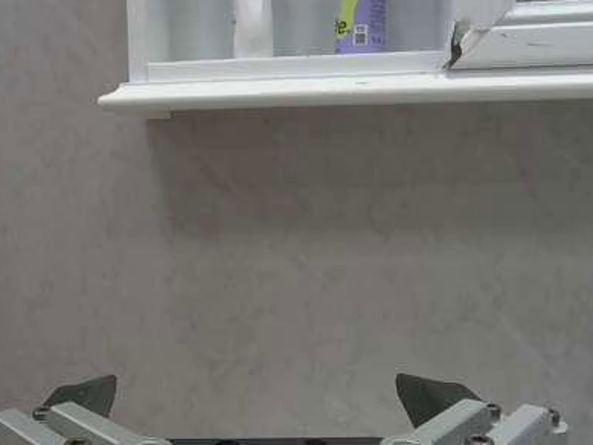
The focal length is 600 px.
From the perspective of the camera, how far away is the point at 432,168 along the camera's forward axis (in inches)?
23.93

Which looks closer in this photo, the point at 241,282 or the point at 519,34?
the point at 519,34

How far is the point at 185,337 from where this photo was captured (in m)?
0.642

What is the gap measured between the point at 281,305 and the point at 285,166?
145 mm

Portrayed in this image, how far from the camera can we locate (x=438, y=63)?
0.499 m

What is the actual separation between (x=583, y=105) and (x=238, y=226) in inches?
13.67

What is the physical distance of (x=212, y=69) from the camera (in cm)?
51.8

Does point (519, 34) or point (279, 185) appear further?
point (279, 185)

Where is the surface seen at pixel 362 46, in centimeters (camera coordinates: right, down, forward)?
(5.4, -15.0, 52.5)

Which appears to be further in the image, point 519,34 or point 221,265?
point 221,265

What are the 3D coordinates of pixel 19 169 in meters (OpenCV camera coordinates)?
(-0.308, -0.059, 0.635)

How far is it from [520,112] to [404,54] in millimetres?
162

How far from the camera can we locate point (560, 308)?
614 mm

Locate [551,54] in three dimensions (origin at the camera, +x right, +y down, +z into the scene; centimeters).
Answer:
(19.3, -12.8, 48.6)

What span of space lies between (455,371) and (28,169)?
504 mm

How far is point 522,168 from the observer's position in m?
0.603

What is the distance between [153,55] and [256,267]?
0.236 m

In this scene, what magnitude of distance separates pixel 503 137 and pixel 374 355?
0.823ft

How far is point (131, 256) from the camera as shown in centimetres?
63.7

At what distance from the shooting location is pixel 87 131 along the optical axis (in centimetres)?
62.6

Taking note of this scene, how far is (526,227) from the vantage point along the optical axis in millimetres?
608
